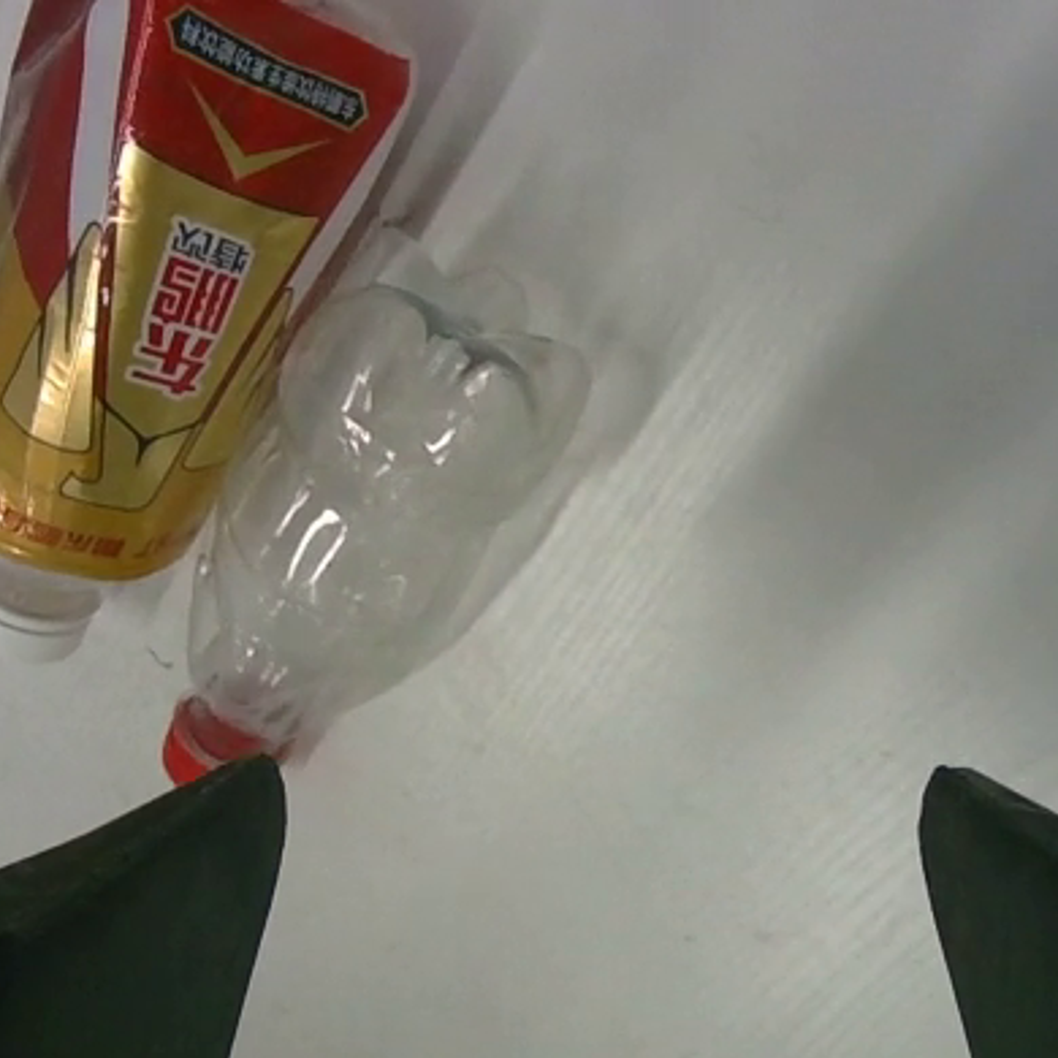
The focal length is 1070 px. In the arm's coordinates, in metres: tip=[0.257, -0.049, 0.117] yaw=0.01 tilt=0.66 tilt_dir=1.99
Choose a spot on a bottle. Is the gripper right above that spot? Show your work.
Bottle: pixel (288, 622)
Going straight down, the gripper lands at: (750, 603)
Gap right in the picture ≈ -0.119 m
Gap up in the picture ≈ -0.012 m
Picture right, in the arm's axes = (cos(yaw), sin(yaw)) = (cos(0.01), sin(0.01)) = (1.000, 0.010)
Picture up, in the arm's axes = (-sin(yaw), cos(yaw)) = (-0.010, 1.000)
Move = gap right × picture right + gap up × picture up = -0.119 × (1.000, 0.010) + (-0.012) × (-0.010, 1.000) = (-0.119, -0.013) m
New position = tip + move = (0.257, -0.049) + (-0.119, -0.013) = (0.138, -0.062) m
Distance to move = √((-0.119)² + (-0.013)²) = 0.120 m
Lined up (within 0.02 m)? 0.120 ≥ 0.02, so no
